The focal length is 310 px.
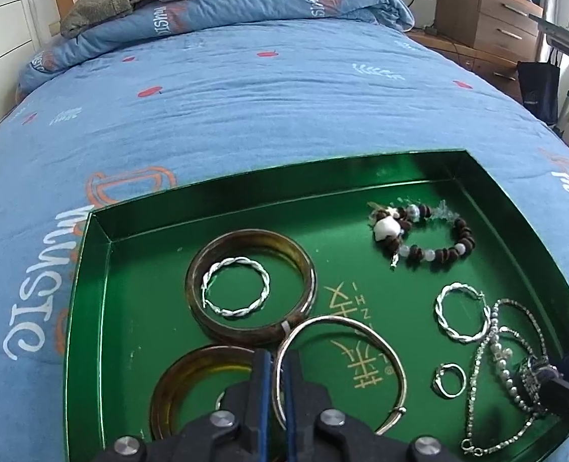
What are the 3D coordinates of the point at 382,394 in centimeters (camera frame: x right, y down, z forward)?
(5.1, 8.1, 13.5)

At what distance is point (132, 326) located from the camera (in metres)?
0.164

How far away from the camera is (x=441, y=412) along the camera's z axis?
4.92 inches

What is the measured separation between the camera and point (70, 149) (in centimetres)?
33.8

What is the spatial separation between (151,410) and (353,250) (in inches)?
5.97

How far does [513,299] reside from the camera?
16.7 cm

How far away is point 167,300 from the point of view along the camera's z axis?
176 mm

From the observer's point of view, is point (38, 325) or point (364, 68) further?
point (364, 68)

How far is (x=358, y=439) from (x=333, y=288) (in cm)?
11.7

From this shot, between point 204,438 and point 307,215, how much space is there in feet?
0.560

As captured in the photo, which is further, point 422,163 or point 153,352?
point 422,163

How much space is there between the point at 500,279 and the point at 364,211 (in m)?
0.112

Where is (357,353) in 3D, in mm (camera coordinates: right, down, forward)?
(39, 64, 151)

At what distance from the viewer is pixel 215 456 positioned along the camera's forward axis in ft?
0.194

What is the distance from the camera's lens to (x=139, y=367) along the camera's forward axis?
147 mm

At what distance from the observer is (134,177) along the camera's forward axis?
0.270 metres

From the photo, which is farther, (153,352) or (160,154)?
(160,154)

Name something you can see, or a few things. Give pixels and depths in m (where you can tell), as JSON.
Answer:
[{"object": "green tray", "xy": [119, 289], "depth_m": 0.181}, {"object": "brown bangle", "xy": [306, 264]}, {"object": "dark watch", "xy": [530, 375], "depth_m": 0.128}, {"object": "silver bangle", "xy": [381, 340]}, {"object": "amber bangle", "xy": [170, 390]}, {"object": "twisted silver ring", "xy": [265, 284]}]
